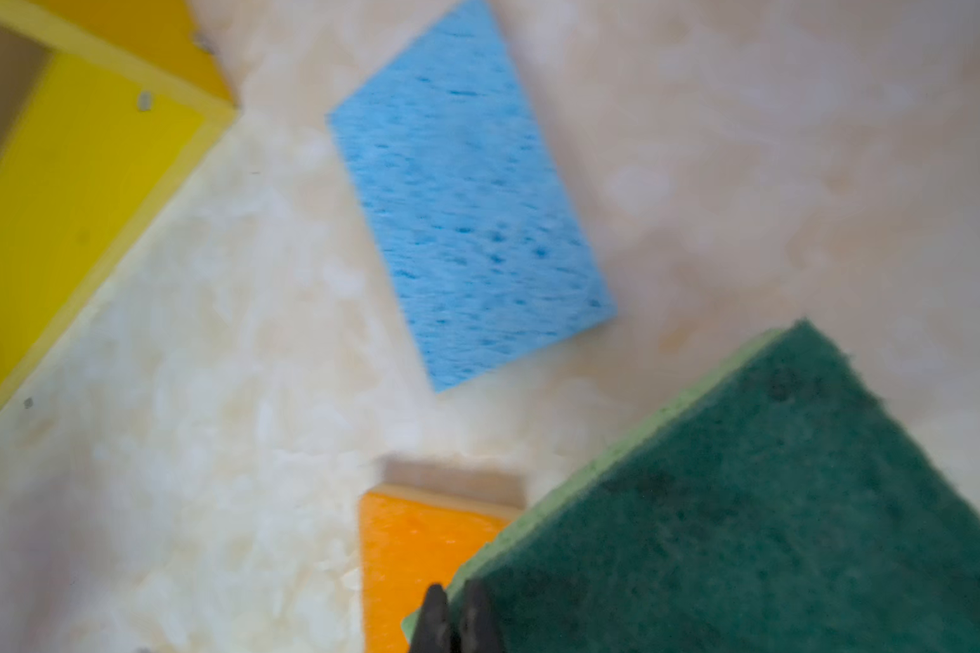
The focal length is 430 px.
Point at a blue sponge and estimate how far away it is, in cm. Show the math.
Pixel: (466, 193)
Endpoints: (402, 52), (526, 353)
Size in pixels = √((526 − 402)² + (353 − 52)²) = 326 px
Actual size ≈ 11.7 cm
Distance = focal length × actual size / size in pixels = 430 × 11.7 / 326 = 15.4 cm
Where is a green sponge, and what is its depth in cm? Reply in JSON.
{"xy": [770, 542], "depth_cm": 8.4}
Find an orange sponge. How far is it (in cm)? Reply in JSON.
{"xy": [412, 561], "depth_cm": 17.8}
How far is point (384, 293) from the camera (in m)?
0.194
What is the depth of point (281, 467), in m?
0.228
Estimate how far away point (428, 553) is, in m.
0.175
